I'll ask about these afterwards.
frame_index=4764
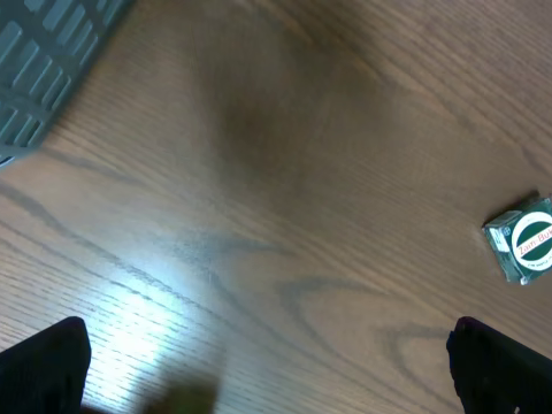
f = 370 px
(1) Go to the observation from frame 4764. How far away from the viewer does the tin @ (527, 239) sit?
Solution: Roughly 0.357 meters.
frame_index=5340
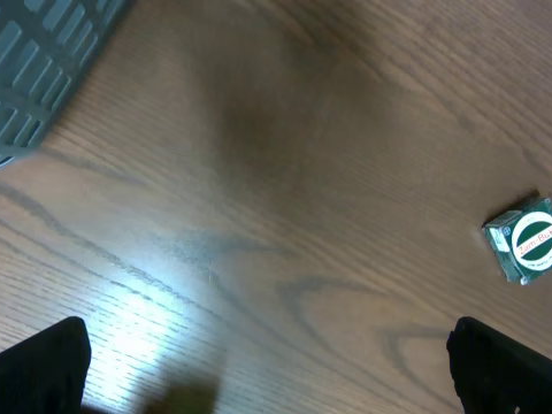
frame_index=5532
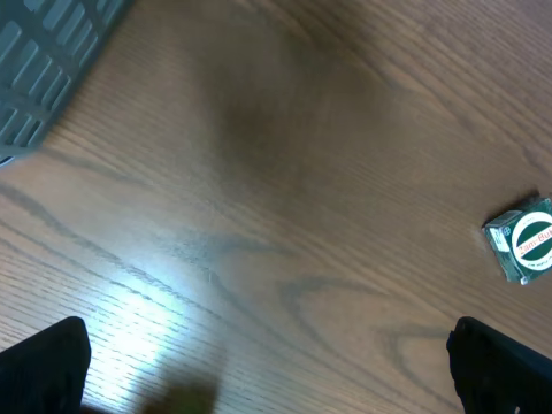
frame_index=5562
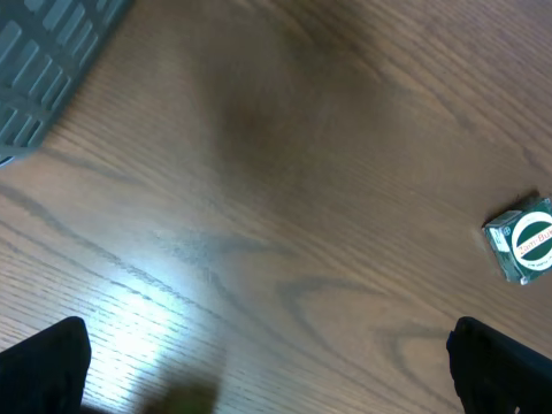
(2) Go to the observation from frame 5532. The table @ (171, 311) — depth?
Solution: Roughly 0.324 meters.
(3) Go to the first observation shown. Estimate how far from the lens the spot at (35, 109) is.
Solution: Roughly 0.248 meters.
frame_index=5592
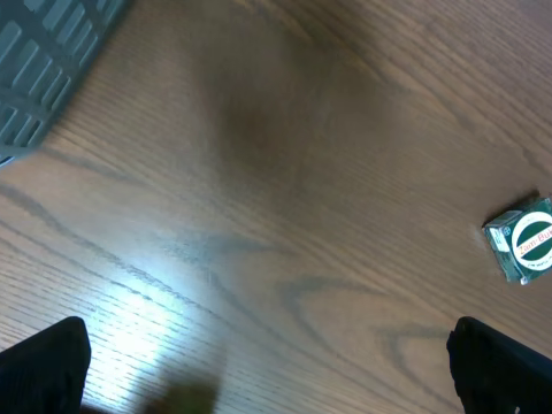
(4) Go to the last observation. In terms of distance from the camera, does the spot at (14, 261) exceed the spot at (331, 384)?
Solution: No.
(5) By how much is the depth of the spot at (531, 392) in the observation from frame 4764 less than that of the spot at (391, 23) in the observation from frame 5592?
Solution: 0.290 meters.
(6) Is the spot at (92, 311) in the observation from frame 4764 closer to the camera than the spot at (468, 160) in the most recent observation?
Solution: Yes.
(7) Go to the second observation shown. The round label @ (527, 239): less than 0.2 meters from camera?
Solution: No.
